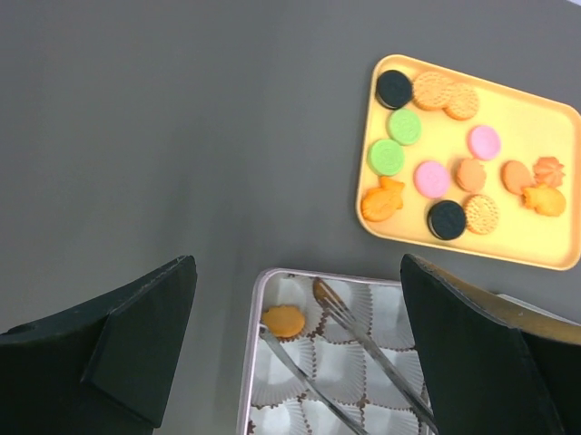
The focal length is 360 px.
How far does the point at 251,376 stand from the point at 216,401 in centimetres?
7.2

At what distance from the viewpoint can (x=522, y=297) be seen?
0.431 m

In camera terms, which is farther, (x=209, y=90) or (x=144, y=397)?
(x=209, y=90)

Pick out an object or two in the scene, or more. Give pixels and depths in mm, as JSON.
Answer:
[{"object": "orange tray", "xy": [545, 258], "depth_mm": 441}]

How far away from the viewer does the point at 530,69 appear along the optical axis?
0.473 meters

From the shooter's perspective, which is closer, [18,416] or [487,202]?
[18,416]

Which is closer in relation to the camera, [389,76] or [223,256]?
[223,256]

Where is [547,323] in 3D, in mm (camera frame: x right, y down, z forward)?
(55, 23, 76)

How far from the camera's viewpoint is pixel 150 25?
37.3 cm

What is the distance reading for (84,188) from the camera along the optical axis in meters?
0.341

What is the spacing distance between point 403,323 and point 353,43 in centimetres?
32.9

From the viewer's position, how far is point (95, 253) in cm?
33.6

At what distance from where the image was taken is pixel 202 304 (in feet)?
1.153

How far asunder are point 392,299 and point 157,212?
10.34 inches

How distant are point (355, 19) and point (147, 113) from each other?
0.268 m

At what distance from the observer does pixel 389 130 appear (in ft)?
1.346

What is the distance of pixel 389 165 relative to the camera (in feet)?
1.322

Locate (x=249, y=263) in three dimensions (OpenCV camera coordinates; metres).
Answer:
(-0.047, 0.047, 0.366)
